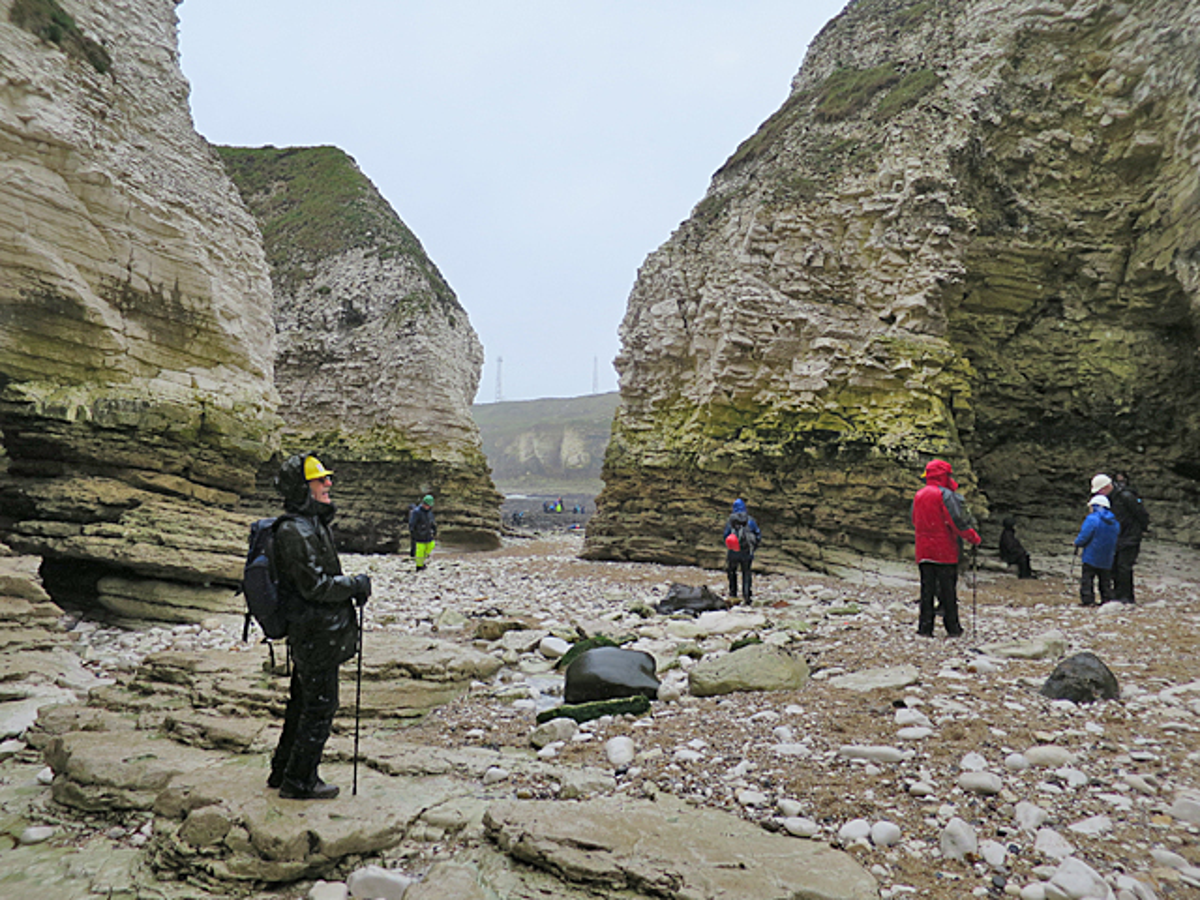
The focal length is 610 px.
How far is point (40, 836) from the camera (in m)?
3.848
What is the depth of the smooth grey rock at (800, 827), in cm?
354.1
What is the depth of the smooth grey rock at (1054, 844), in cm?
312.9
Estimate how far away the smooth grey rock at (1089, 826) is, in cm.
326.8
